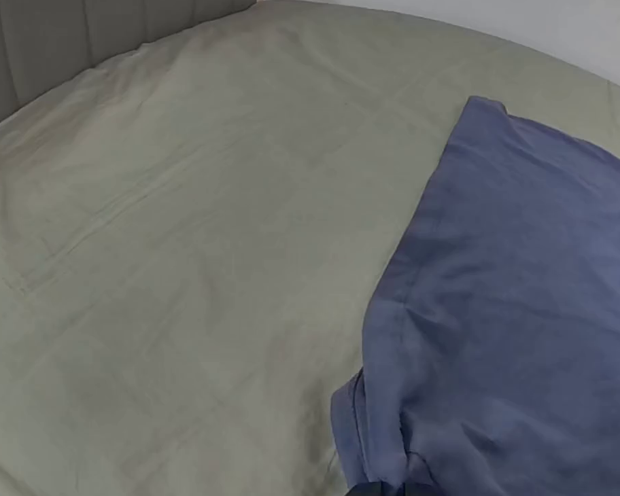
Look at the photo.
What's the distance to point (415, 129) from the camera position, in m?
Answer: around 0.383 meters
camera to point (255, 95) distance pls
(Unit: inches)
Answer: around 17.1 inches
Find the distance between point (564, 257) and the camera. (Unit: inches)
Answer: around 9.6 inches
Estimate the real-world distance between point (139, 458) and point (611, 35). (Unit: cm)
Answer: around 125.2 centimeters
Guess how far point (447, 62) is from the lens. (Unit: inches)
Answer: around 23.2 inches
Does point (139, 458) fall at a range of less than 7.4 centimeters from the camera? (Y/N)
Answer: N
